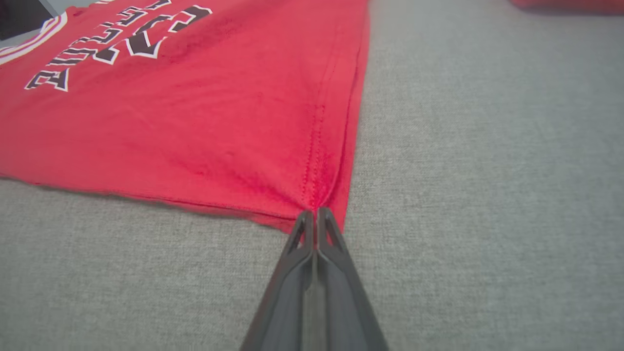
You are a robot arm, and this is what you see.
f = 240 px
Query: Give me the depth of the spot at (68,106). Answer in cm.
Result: Approximately 16.0 centimeters
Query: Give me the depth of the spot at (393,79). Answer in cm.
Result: Approximately 13.5 centimeters
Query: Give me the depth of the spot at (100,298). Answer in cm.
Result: Approximately 10.3 centimeters
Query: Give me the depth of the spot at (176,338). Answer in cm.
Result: Approximately 9.2 centimeters
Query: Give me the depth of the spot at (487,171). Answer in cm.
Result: Approximately 10.5 centimeters
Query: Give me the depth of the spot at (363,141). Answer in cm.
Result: Approximately 11.9 centimeters
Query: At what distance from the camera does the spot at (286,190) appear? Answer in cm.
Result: Approximately 10.9 centimeters
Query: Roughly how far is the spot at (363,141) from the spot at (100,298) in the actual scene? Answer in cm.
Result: Approximately 14.0 centimeters
